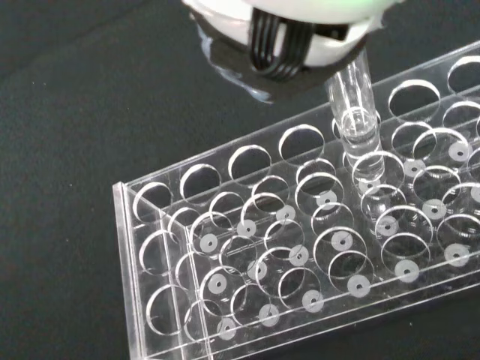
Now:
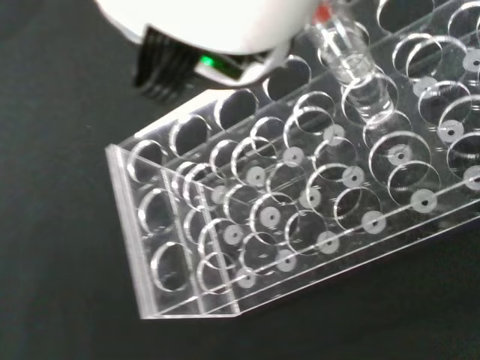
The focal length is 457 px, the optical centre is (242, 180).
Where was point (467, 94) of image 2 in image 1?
[457, 179]
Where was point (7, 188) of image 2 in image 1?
out of view
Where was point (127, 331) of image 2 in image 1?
out of view
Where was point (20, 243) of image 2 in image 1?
out of view
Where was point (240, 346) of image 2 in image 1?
out of view
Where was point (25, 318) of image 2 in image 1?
out of view
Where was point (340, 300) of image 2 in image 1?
out of view
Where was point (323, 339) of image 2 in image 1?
out of view
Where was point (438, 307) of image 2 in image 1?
out of view
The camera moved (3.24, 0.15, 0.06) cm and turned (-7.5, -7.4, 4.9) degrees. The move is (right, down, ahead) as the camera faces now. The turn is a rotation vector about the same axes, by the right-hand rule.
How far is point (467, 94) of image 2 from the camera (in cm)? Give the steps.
In image 1: (457, 179)
Lens distortion: small
Corrected for the turn = (457, 179) rotated by (7.5, 7.4, -4.9) degrees = (534, 94)
Parallax in x = 534 − 467 = 67 px
Pixels from centre = 534 − 242 = 292 px
Depth = (focal length × move right − pixels from centre × move ahead) / parallax = (457 × 3.24 − 292 × 0.06) / 67 = (1480.68 − 17.52) / 67 = 1463.16 / 67 = 21.8 cm
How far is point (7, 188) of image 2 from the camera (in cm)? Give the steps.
In image 1: out of view, so can't triangulate
Depth ≈ 34.9 cm
